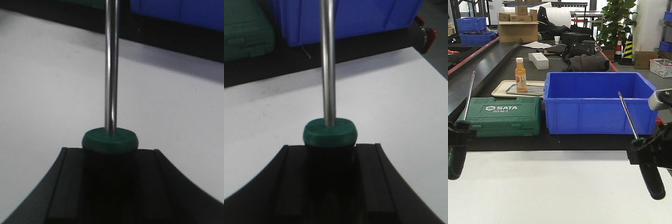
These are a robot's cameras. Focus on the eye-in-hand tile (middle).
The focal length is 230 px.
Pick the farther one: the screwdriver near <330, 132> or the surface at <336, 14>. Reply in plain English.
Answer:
Seen from the camera, of the screwdriver near <330, 132> and the surface at <336, 14> the further one is the surface at <336, 14>.
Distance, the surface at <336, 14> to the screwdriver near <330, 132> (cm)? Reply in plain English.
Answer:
Going straight from the surface at <336, 14> to the screwdriver near <330, 132> covers 55.0 centimetres.
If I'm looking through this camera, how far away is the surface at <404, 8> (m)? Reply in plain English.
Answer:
From where the picture was taken, the surface at <404, 8> is about 0.696 metres away.
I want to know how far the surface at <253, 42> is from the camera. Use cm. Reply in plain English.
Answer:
Along the camera's viewing axis, the surface at <253, 42> is 54.9 centimetres out.
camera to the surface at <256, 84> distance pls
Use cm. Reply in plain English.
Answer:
Along the camera's viewing axis, the surface at <256, 84> is 58.4 centimetres out.
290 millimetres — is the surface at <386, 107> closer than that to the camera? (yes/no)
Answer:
no
